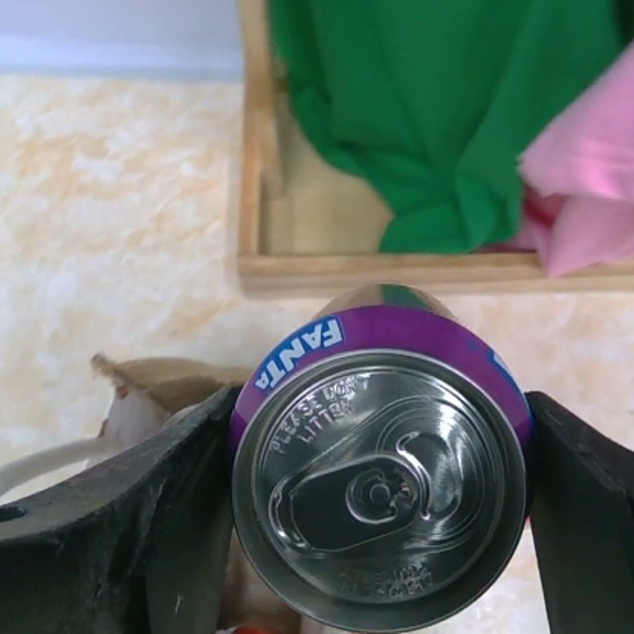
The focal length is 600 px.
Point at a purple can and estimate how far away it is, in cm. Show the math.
Position in the image: (381, 428)
Opposite edges: (266, 583), (495, 354)
Span in the image = sqrt((495 - 266)^2 + (583 - 354)^2) = 324 px
Physical span ≈ 6.2 cm
Depth = focal length * physical span / span in the image = 600 * 6.2 / 324 = 11.5 cm
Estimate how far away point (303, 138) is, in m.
0.564
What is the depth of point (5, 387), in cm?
45.4
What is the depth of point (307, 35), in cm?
45.4
